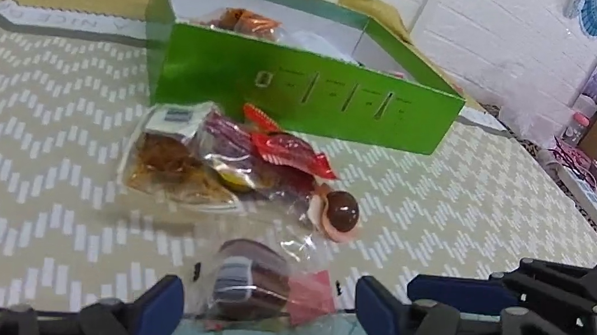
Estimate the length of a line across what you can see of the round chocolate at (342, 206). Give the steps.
True size ≈ 2.6 cm
Opposite edges: (342, 190), (342, 232)
Size in pixels = 232 - 190 = 42 px
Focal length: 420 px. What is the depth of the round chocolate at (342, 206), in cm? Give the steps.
Distance from the camera = focal length * true size / size in pixels = 420 * 2.6 / 42 = 26.0 cm
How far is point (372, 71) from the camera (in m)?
0.312
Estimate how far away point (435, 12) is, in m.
0.877
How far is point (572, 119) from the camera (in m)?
1.315
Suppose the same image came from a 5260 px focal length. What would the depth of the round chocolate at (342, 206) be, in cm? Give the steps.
Distance from the camera = focal length * true size / size in pixels = 5260 * 2.6 / 42 = 325.6 cm
